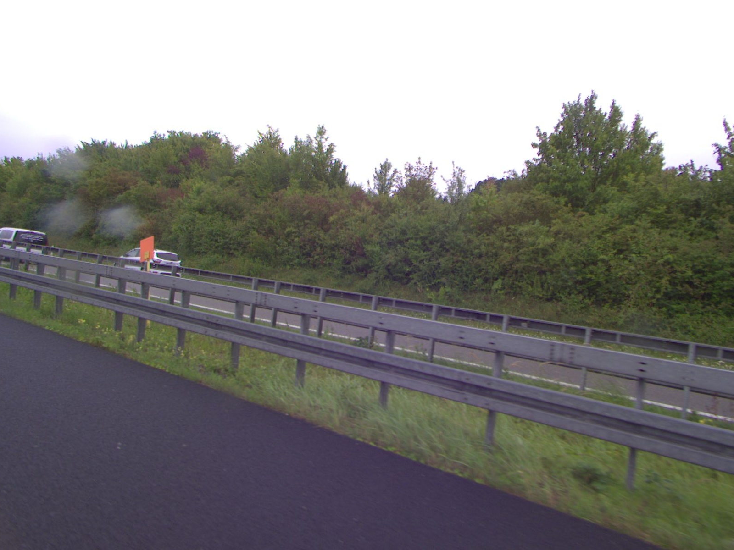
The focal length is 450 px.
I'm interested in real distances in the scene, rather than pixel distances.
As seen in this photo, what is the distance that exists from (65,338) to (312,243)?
71.0 feet

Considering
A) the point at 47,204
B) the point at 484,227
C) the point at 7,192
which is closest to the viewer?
the point at 484,227

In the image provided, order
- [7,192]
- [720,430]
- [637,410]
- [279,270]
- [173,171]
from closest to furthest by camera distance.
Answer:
[720,430] < [637,410] < [279,270] < [173,171] < [7,192]

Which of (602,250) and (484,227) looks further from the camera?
(484,227)

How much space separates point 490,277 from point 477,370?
1576 centimetres

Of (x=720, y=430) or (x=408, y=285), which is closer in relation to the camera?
(x=720, y=430)

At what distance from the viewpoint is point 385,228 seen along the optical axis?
27230 millimetres

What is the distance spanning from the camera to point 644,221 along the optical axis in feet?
64.0

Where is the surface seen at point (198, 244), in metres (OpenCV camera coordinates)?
(-12.55, -2.20, 34.81)

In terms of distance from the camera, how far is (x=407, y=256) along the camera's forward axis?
2519cm

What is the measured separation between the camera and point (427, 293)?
22936mm

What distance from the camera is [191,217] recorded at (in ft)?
117

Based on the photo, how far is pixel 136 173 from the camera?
45.6 m

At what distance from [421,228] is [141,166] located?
35.7 m

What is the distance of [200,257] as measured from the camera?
3444cm

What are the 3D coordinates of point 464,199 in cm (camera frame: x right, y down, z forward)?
(507, -376, 2319)

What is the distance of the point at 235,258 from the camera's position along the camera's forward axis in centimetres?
3305

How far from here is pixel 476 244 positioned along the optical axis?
2268 centimetres

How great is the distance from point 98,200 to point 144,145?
13301mm

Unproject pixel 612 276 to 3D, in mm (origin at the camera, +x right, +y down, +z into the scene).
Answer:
(10622, 69, 19005)

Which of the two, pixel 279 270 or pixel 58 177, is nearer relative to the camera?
pixel 279 270

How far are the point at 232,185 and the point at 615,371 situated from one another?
3803 centimetres

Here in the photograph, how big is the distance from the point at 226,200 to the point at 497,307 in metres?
22.1
